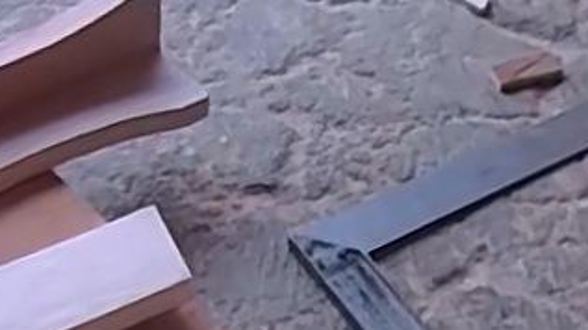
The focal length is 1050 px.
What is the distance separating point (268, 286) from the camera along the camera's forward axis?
753 millimetres

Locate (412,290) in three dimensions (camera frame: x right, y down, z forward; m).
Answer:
(0.085, 0.090, 0.767)

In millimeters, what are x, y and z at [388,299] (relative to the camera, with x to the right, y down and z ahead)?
(66, 95, 753)

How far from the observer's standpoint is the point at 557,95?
3.012ft

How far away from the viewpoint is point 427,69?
3.028ft

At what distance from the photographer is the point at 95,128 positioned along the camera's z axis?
2.389 ft

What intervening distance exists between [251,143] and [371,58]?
5.91 inches

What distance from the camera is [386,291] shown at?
0.76m

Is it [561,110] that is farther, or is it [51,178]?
[561,110]

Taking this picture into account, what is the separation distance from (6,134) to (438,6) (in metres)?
0.44

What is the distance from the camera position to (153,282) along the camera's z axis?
61.9 centimetres

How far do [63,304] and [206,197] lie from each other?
0.22m

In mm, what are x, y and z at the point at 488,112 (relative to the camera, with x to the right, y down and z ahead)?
(162, -44, 895)

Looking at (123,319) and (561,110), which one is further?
(561,110)

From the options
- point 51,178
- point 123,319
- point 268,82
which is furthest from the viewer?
point 268,82

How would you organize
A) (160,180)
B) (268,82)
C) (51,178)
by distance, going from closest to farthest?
(51,178)
(160,180)
(268,82)

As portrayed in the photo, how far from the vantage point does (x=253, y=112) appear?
0.87m

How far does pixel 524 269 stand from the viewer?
79.1 centimetres

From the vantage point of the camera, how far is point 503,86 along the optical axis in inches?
35.82

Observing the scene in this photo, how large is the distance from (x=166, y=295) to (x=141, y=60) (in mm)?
223

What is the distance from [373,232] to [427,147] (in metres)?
0.10

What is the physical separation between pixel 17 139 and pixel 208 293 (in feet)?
0.56
